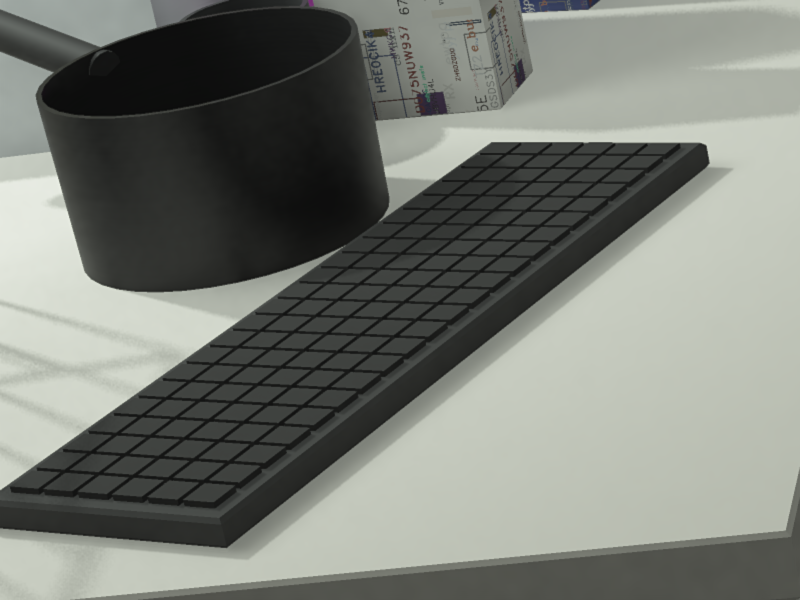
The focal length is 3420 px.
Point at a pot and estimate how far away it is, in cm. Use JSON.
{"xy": [213, 159], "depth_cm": 169.6}
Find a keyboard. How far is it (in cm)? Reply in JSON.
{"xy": [345, 345], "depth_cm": 155.9}
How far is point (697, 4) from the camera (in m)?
2.015
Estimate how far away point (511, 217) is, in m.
1.676
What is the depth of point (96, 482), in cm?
146.5
